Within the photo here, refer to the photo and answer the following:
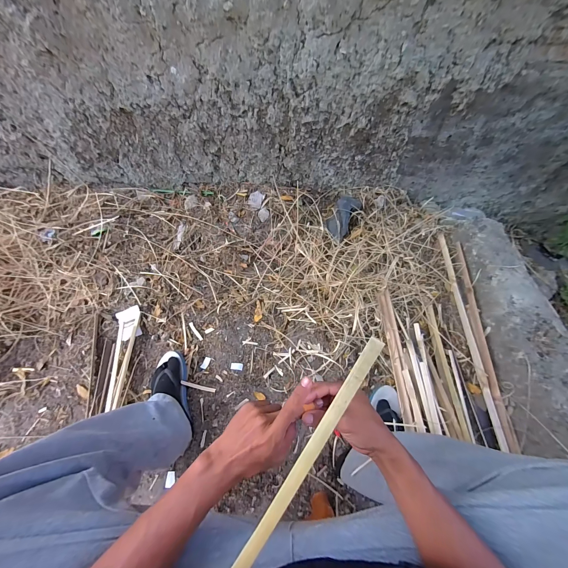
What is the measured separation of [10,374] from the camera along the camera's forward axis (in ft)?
2.479

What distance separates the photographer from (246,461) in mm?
324

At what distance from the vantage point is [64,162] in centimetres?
92.3

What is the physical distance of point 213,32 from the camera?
2.166 ft

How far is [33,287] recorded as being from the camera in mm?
834

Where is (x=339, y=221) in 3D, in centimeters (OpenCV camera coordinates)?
(20.7, -23.5, 97.5)

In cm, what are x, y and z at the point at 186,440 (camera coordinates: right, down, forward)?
(-23.8, 38.1, 63.4)

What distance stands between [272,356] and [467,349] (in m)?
0.601

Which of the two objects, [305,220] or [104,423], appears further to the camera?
[305,220]

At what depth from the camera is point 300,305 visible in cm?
88.9

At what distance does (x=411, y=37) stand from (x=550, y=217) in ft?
3.875

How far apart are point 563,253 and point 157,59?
1.949 m

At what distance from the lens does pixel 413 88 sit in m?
0.777

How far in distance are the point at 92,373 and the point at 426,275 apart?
1126mm

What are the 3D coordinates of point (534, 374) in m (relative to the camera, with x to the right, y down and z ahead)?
(0.681, 0.247, 0.706)

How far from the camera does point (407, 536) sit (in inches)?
13.83

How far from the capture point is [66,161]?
919 millimetres

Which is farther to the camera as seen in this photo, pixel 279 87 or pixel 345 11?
pixel 279 87

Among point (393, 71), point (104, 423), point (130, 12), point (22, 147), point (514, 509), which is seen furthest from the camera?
point (22, 147)

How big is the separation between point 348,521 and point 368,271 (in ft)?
2.349

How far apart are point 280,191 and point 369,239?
389mm

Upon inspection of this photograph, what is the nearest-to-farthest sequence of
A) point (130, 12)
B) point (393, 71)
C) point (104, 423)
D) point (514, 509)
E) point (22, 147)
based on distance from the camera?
point (514, 509) → point (104, 423) → point (130, 12) → point (393, 71) → point (22, 147)

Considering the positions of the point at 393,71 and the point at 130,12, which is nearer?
the point at 130,12
